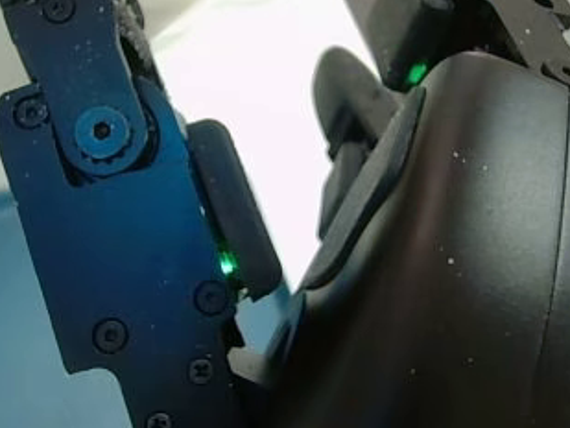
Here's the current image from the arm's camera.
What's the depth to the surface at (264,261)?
3.0 inches.
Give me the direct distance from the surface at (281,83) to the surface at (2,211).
10.1 inches.
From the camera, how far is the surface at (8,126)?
2.7 inches.
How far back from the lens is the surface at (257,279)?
3.0 inches.
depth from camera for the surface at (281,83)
17.7 inches.
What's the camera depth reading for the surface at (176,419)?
2.7 inches.
